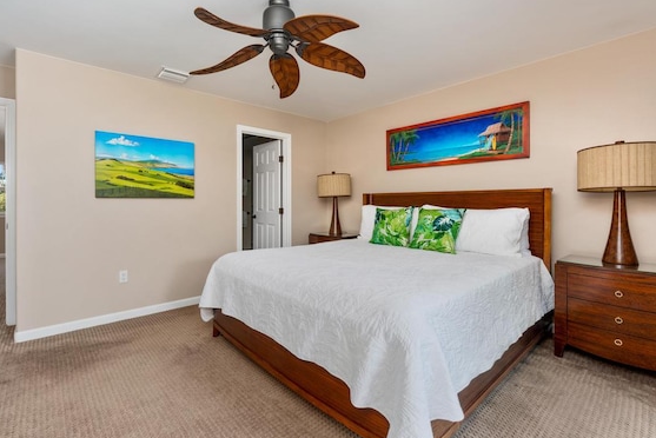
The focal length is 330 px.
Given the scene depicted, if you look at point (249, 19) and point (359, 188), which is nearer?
point (249, 19)

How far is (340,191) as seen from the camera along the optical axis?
4.39 m

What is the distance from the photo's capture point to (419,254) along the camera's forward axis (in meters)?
2.69

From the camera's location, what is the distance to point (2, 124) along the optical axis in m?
5.00

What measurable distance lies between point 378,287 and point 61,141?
118 inches

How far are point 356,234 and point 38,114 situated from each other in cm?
349

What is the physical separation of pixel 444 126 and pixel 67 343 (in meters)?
4.08

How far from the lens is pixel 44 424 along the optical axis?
5.35 feet

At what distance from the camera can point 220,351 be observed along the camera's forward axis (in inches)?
97.8

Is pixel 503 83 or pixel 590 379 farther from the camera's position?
pixel 503 83

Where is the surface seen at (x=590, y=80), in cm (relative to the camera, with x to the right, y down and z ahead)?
(211, -113, 272)

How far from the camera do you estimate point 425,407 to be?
1237mm

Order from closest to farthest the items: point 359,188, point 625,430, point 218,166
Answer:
point 625,430, point 218,166, point 359,188

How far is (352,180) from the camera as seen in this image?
4.59 m

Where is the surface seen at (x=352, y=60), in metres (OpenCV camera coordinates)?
(0.14, -0.96, 1.94)

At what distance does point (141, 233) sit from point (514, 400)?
335cm

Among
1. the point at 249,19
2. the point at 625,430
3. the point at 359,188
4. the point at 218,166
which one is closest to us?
the point at 625,430

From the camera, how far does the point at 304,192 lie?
468 cm

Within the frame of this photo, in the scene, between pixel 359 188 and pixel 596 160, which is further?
pixel 359 188

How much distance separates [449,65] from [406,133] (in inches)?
39.6

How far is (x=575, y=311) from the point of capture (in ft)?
7.97

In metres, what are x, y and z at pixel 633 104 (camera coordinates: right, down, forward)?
(2.29, -0.87, 2.56)

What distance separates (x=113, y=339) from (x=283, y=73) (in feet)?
8.37
